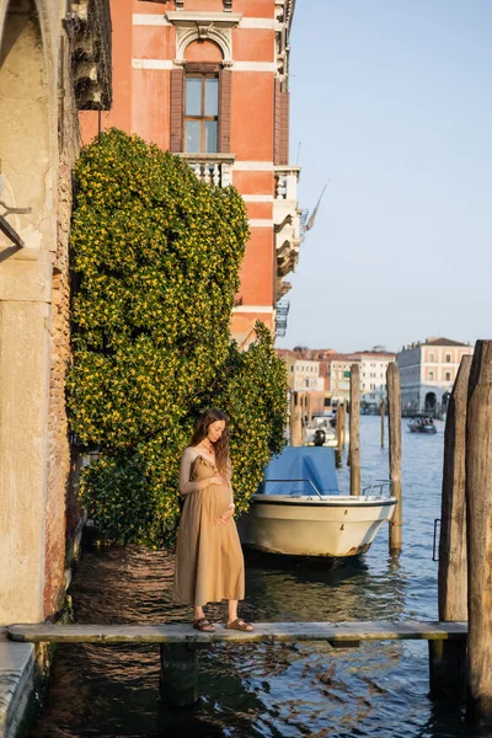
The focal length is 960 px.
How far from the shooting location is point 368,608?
11.3 m

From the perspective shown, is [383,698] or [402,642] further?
[402,642]

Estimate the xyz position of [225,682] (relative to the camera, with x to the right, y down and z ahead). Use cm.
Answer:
(-16, 249, 764)

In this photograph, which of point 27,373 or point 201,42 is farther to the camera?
point 201,42

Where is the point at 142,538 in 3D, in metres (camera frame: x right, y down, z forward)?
(-1.02, 1.66, 9.44)

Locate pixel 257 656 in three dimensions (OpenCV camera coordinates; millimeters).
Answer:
(103, 2531, 8461)

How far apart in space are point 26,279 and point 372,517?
25.7 feet

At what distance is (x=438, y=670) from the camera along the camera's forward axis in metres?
7.22

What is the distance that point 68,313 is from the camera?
862 cm

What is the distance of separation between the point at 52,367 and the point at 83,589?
12.2 ft

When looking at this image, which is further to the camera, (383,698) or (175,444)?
(175,444)

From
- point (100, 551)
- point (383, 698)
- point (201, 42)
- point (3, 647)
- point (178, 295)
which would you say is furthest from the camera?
point (201, 42)

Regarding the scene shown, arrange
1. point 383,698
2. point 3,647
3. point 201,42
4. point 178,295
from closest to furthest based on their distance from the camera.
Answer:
point 3,647 < point 383,698 < point 178,295 < point 201,42

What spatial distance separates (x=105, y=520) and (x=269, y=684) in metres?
2.40

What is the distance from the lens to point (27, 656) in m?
5.96

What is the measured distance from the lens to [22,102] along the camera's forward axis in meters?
6.82

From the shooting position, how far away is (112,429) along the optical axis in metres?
8.90

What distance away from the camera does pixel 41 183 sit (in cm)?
686

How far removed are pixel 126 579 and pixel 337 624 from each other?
500 centimetres

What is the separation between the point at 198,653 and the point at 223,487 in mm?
2687

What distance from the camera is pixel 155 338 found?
29.9ft

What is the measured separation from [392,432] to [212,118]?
6.21 meters

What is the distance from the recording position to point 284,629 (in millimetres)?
6609
